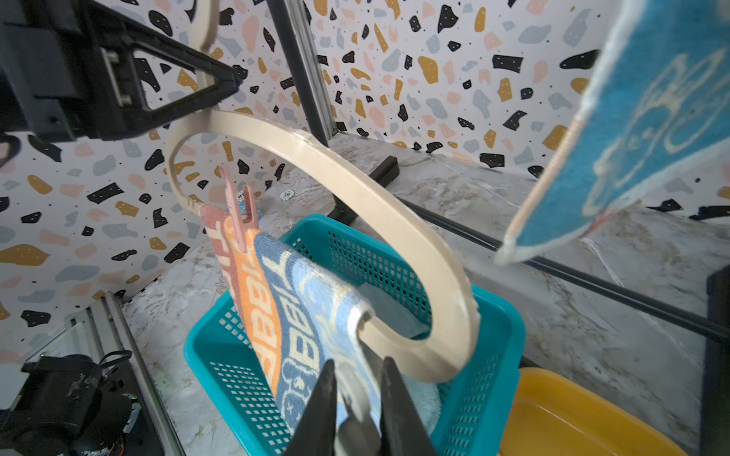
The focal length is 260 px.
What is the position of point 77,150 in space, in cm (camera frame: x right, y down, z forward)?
(-53.0, -13.4, 48.0)

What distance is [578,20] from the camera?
0.385 meters

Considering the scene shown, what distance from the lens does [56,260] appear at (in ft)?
1.653

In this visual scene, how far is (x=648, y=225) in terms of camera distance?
0.422 meters

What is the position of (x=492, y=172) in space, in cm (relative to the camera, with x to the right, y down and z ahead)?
(30.2, -11.4, 58.2)

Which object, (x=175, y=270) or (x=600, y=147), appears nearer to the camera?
(x=600, y=147)

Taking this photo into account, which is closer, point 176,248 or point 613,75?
point 613,75

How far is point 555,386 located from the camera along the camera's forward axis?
0.885ft

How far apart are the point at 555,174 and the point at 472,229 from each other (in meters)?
0.387

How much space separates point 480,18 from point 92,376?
78.0 cm

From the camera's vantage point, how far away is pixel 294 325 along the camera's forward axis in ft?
0.746

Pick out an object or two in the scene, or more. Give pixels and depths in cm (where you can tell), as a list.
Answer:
- pale clothespin [356,410]: 6.9 cm
- pink clothespin [237,215]: 22.9 cm
- cream hanger [356,178]

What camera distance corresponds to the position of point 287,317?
23.2cm

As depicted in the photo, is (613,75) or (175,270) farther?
(175,270)

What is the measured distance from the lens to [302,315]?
0.685 feet

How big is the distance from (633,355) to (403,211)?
41.5 cm

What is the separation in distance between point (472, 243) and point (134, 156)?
0.711 m

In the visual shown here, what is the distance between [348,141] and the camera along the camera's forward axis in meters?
0.796
